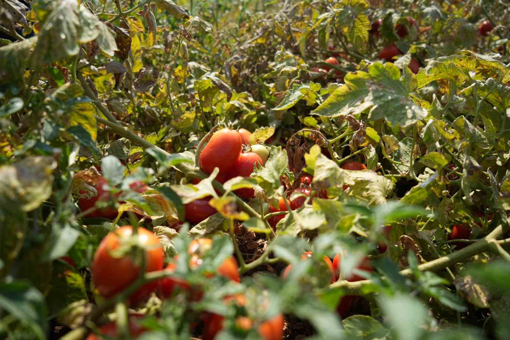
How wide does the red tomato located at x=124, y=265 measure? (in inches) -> About 2.2 inches, judging by the image.
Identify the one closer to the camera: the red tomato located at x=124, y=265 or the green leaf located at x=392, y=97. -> The red tomato sits closer.
